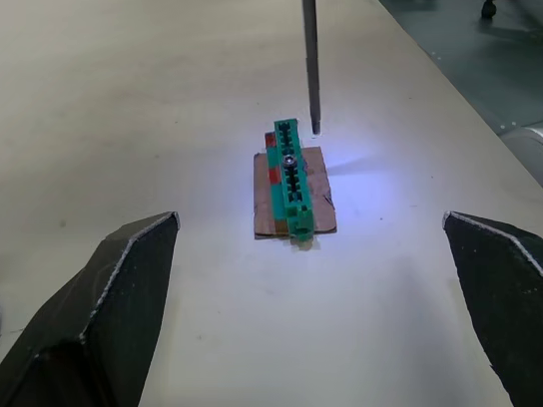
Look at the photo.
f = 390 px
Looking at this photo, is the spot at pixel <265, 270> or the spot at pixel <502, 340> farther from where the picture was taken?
spot at pixel <265, 270>
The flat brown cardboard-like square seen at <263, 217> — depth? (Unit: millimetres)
141
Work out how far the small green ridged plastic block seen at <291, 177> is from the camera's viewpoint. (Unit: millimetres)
137
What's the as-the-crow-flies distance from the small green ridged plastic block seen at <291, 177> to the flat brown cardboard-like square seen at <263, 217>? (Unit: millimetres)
18
